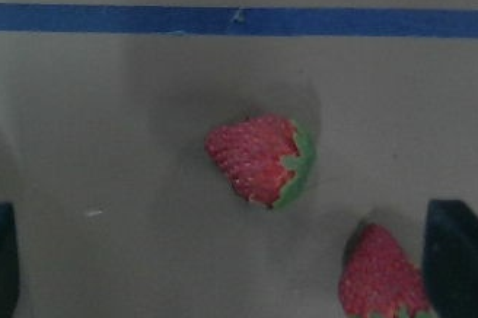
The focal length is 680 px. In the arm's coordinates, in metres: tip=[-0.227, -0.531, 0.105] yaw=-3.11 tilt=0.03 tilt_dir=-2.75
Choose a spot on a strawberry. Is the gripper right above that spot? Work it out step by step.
Strawberry: at (265, 155)
Spot straight below the gripper: (199, 121)
Gap right in the image: about 0.020 m
Gap up in the image: about -0.005 m
Image right, in the arm's axes = (cos(yaw), sin(yaw)) = (cos(-3.11), sin(-3.11)) = (-1.000, -0.032)
Image up, in the arm's axes = (-sin(yaw), cos(yaw)) = (0.032, -1.000)
Move = gap right * image right + gap up * image up = 0.020 * (-1.000, -0.032) + (-0.005) * (0.032, -1.000) = (-0.020, 0.004) m
New position = tip + move = (-0.227, -0.531) + (-0.020, 0.004) = (-0.247, -0.527) m
Distance to move = sqrt((-0.020)^2 + 0.004^2) = 0.02040 m
Lined up (within 0.02 m)? 0.02040 >= 0.02, so no
